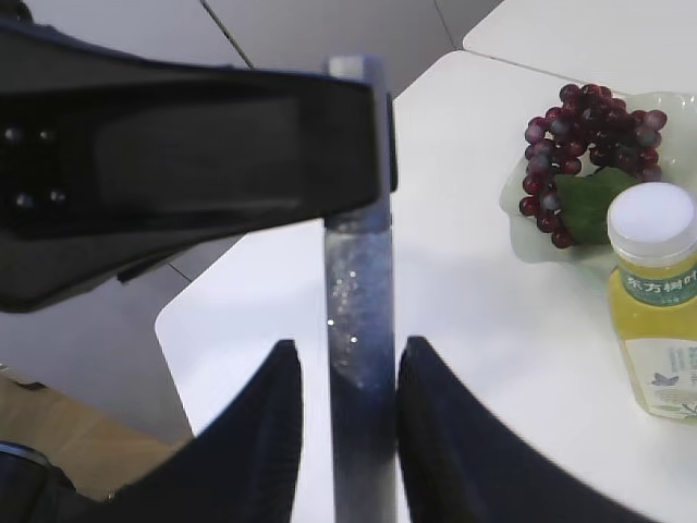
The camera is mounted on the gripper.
Between the spot at [143, 390] and the spot at [570, 49], which is at greater depth? Format: JSON
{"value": "spot at [143, 390]"}

What's the camera's distance to the spot at [32, 325] in centimetres? Format: JSON
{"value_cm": 113.6}

Tell me the distance from the camera to the spot at [316, 19]. Answer in centimetres. Format: JSON
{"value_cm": 109.2}

